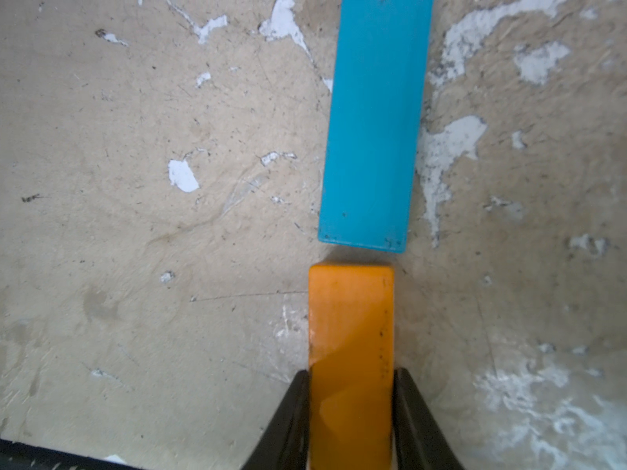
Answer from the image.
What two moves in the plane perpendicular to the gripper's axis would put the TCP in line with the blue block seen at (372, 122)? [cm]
Shift 0.7 centimetres to the right and 8.0 centimetres up.
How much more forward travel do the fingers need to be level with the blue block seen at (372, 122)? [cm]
About 2.7 centimetres, forward only.
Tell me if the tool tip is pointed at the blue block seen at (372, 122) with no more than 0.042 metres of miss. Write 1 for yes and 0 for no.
0
